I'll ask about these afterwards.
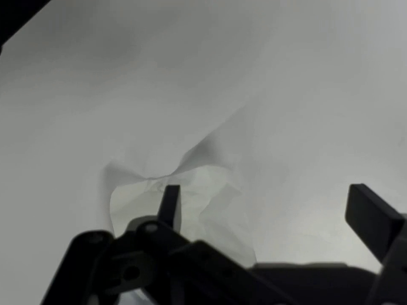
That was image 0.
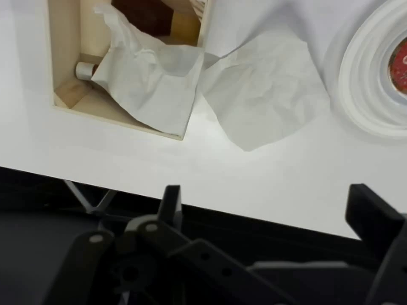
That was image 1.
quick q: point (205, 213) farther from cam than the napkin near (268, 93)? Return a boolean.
true

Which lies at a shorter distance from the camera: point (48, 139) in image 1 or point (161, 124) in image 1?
point (161, 124) in image 1

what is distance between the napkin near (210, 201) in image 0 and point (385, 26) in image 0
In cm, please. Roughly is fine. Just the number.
20

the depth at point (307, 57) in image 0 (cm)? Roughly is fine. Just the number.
25

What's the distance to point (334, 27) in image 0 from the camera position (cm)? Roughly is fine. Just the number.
24

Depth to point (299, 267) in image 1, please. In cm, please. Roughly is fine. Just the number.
9

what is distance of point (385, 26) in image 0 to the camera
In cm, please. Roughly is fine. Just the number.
24

